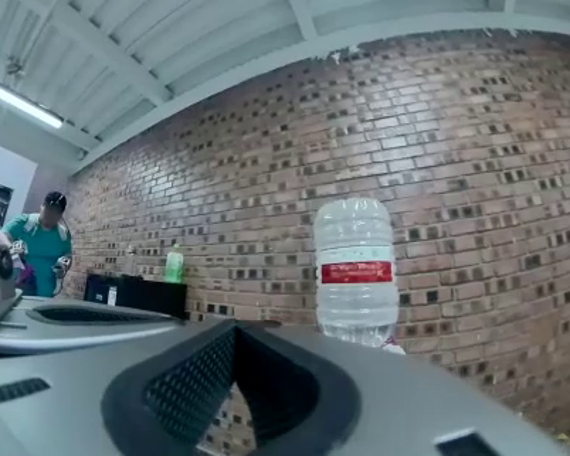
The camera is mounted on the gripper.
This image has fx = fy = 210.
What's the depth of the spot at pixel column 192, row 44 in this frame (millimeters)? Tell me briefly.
The z-distance from the camera to the spot at pixel column 192, row 44 is 1297 millimeters.
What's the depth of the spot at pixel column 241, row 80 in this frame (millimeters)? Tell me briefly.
The z-distance from the camera to the spot at pixel column 241, row 80 is 1342 millimeters.
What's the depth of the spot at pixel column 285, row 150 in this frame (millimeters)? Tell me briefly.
The z-distance from the camera to the spot at pixel column 285, row 150 is 1088 millimeters.
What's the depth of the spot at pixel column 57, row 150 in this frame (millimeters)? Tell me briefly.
The z-distance from the camera to the spot at pixel column 57, row 150 is 1889 millimeters.
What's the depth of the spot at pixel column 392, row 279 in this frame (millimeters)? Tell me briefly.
The z-distance from the camera to the spot at pixel column 392, row 279 is 581 millimeters.
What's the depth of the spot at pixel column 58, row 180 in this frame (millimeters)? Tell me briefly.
The z-distance from the camera to the spot at pixel column 58, row 180 is 2294 millimeters.
